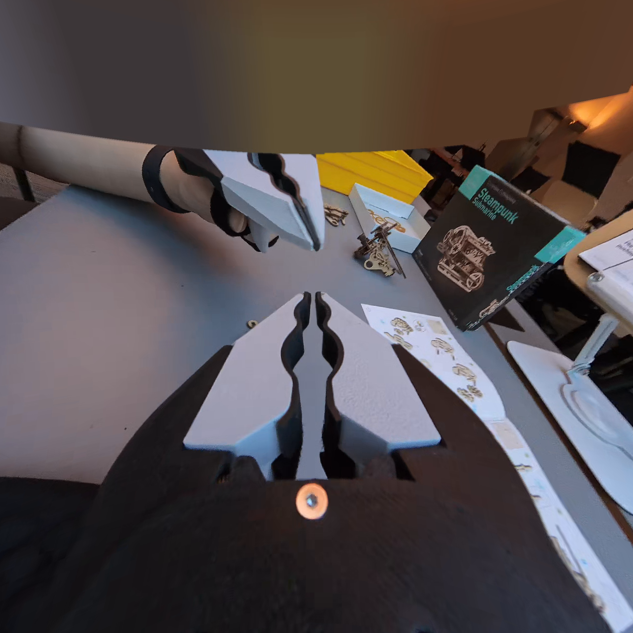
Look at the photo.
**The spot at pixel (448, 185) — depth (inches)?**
140.0

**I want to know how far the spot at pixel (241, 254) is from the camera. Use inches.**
12.5

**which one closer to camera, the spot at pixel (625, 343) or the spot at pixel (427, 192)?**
spot at pixel (625, 343)

